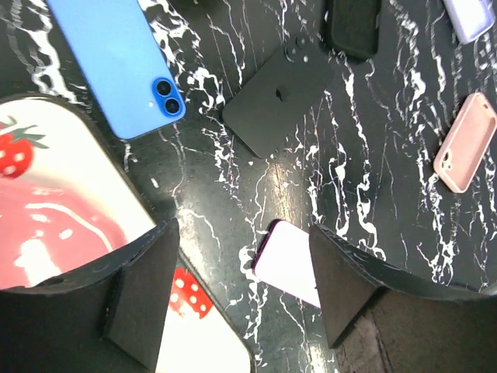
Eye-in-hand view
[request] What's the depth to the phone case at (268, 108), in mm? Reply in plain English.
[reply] The phone case at (268, 108) sits 334mm from the camera.
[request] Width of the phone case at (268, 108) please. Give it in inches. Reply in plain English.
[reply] The estimated width of the phone case at (268, 108) is 2.8in.
